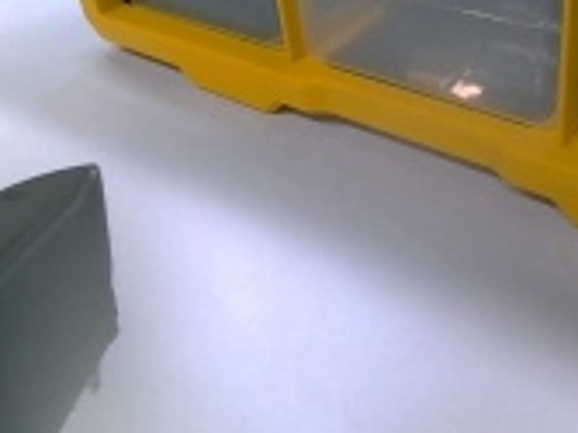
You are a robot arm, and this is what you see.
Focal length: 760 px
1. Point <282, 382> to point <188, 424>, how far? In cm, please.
roughly 2.7 cm
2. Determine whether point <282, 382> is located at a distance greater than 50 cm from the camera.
no
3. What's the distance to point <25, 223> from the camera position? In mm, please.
roughly 82 mm
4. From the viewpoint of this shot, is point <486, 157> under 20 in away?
yes
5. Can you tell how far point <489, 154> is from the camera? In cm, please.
roughly 25.7 cm
